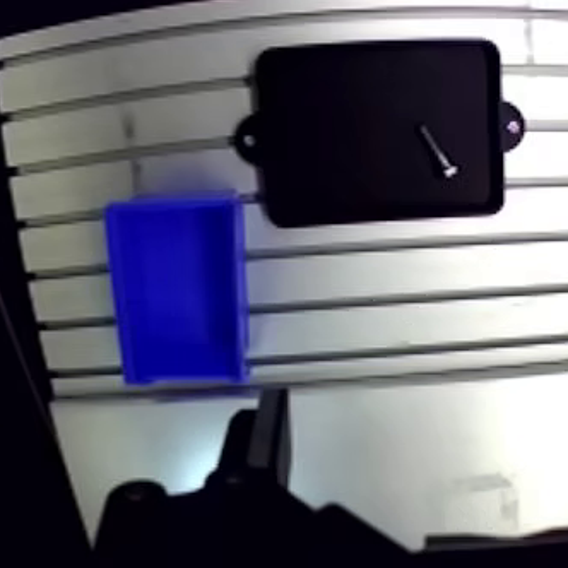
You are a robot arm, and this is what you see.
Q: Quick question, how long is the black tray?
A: My estimate is 0.244 meters.
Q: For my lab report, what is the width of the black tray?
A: Looks like 0.150 meters.
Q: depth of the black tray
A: It's 0.524 meters away.
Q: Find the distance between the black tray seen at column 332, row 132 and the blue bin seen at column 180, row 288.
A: My estimate is 0.190 meters.
